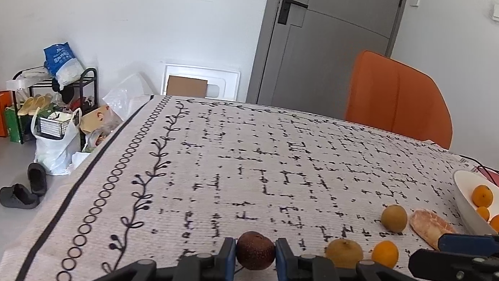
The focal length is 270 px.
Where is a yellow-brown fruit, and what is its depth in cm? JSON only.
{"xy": [344, 252], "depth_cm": 17.8}
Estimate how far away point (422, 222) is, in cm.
24.2
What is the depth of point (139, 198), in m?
0.20
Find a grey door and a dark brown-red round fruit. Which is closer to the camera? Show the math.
Grey door: pixel (336, 15), depth ≈ 137.8 cm
Dark brown-red round fruit: pixel (255, 251), depth ≈ 14.0 cm
Compare the depths: 14.0 < 137.8
Closer: dark brown-red round fruit
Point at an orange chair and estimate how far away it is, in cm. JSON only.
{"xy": [397, 98], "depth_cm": 77.0}
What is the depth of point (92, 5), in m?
1.17
